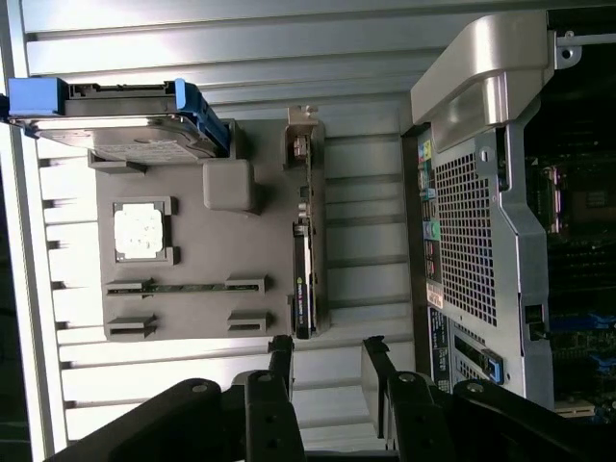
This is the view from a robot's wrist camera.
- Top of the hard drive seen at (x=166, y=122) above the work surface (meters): 0.17
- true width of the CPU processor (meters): 0.05
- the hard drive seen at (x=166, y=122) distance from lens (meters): 0.22
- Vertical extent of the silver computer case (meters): 0.17
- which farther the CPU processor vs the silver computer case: CPU processor
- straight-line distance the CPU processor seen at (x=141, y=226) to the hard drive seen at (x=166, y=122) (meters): 0.15
